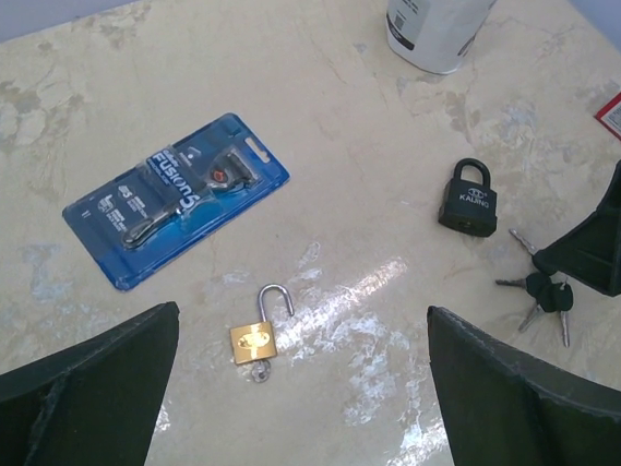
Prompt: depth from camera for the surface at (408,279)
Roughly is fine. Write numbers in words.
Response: Sixteen inches.

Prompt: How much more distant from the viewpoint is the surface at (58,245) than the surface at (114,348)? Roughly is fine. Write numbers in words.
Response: Eleven inches.

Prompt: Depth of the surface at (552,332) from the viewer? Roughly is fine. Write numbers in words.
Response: Sixteen inches.

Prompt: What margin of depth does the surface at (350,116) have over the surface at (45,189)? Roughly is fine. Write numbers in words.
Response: Three inches.

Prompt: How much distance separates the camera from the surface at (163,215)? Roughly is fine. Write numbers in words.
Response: Sixteen inches.

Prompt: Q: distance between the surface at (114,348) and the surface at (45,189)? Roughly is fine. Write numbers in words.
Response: Fifteen inches.

